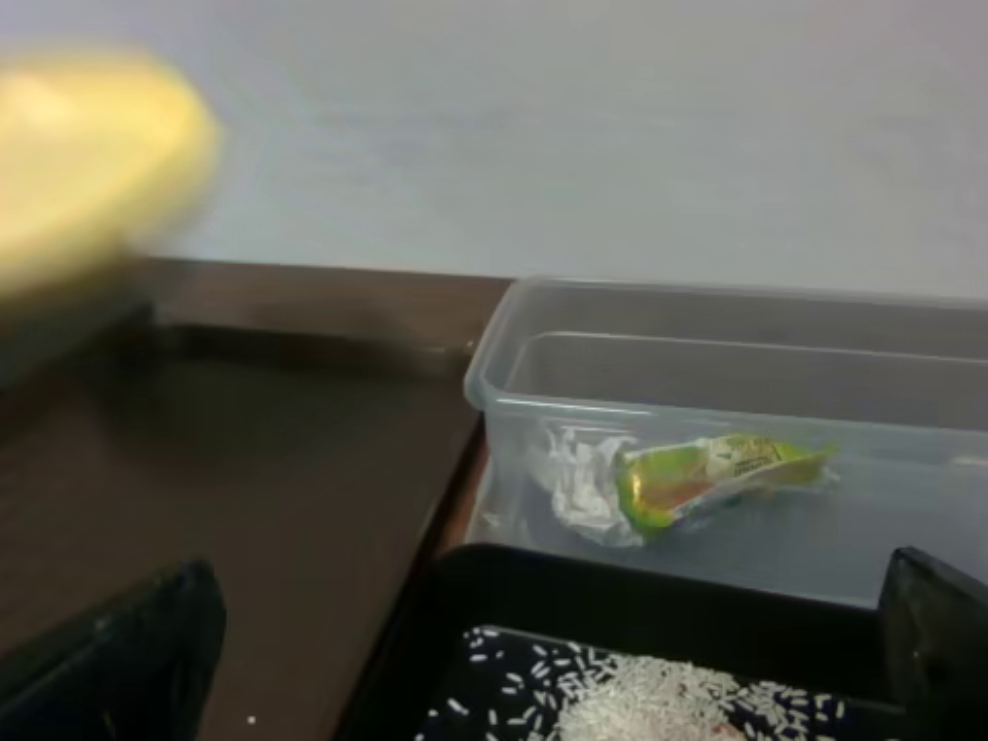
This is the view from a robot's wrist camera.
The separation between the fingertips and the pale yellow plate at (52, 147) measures 14.9 in.
